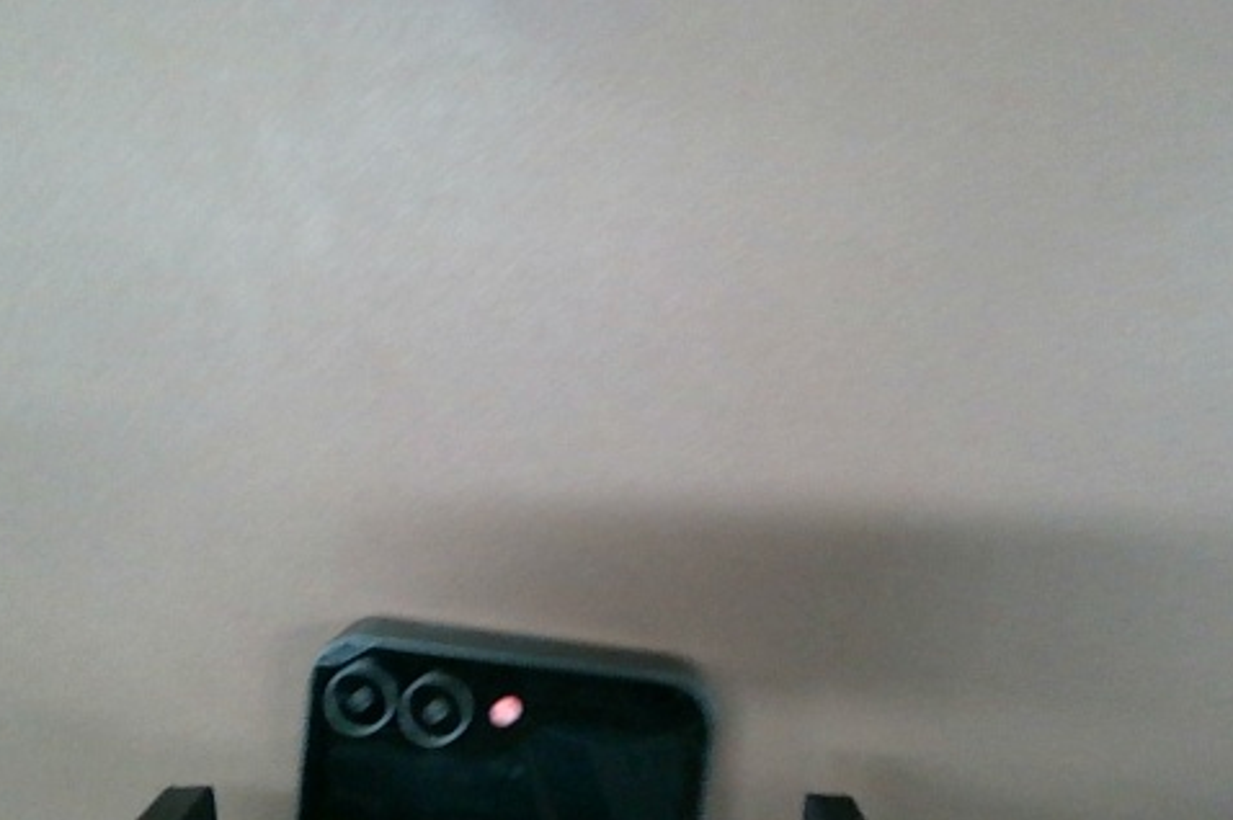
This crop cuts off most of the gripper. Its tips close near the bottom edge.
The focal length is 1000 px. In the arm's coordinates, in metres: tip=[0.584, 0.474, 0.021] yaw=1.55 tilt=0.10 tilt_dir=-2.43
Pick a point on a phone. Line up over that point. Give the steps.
Phone: at (501, 810)
Spot straight below the gripper: (524, 798)
Gap right in the image ≈ -0.005 m
Gap up in the image ≈ -0.002 m
Image right, in the arm's axes = (cos(yaw), sin(yaw)) = (cos(1.55), sin(1.55)) = (0.021, 1.000)
Image up, in the arm's axes = (-sin(yaw), cos(yaw)) = (-1.000, 0.021)
Move = gap right · image right + gap up · image up = -0.005 · (0.021, 1.000) + (-0.002) · (-1.000, 0.021) = (0.002, -0.005) m
Target = tip + move = (0.584, 0.474) + (0.002, -0.005) = (0.586, 0.469) m
Distance to move = √(0.002² + (-0.005)²) = 0.005 m
Lined up before moving (within 0.02 m)? 0.005 < 0.02, so yes
